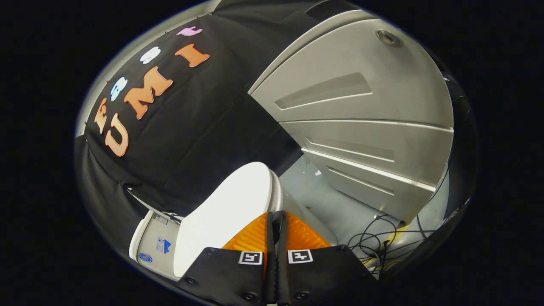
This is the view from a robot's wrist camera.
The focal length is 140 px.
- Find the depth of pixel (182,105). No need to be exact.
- Roughly 61cm.
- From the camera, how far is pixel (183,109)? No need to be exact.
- Roughly 62cm.
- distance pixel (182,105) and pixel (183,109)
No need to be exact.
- Roughly 3cm.
